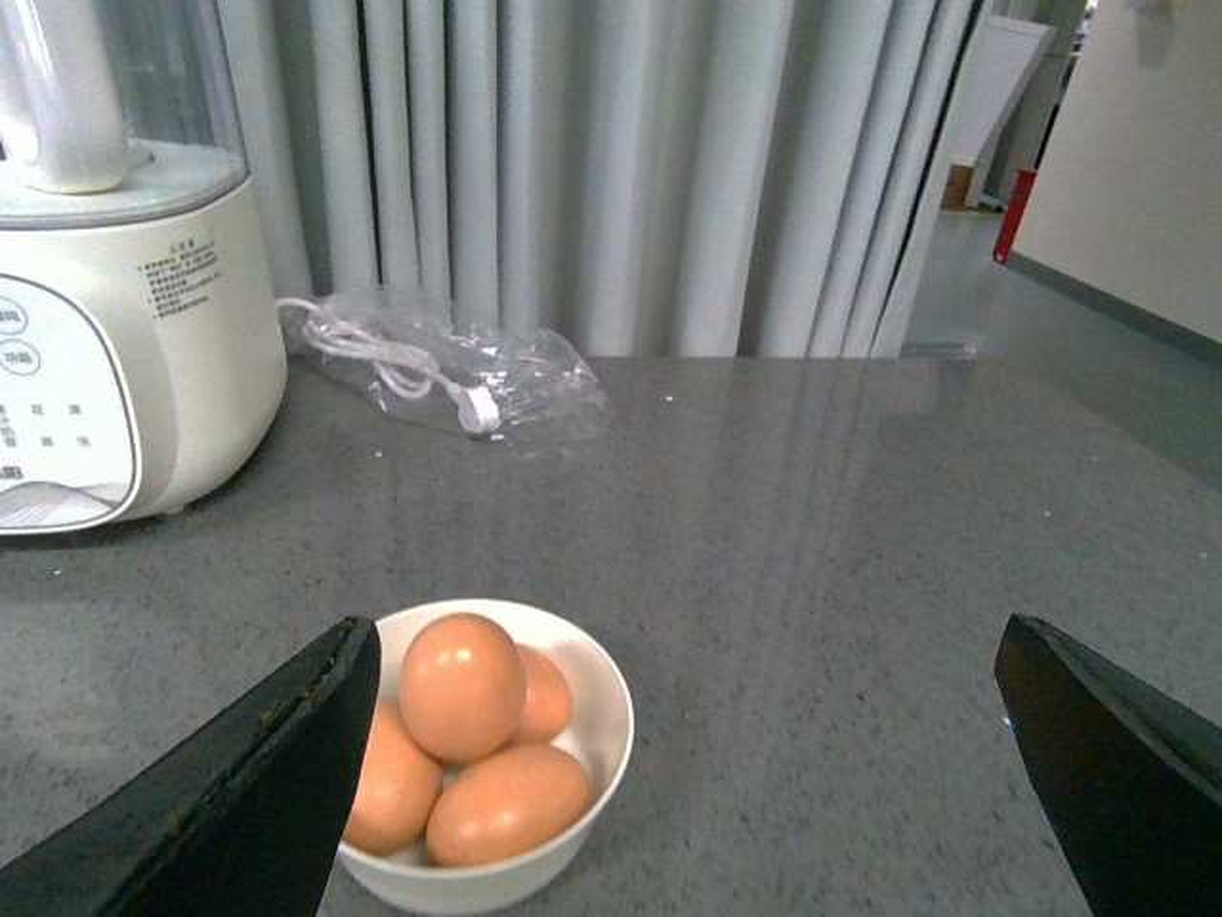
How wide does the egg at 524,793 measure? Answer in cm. It's about 3 cm across.
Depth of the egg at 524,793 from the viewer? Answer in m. About 0.24 m.
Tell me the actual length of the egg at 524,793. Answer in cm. Estimated 6 cm.
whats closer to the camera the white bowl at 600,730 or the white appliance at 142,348 It looks like the white bowl is nearer.
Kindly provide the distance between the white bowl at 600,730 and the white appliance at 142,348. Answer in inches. It comes to 11 in.
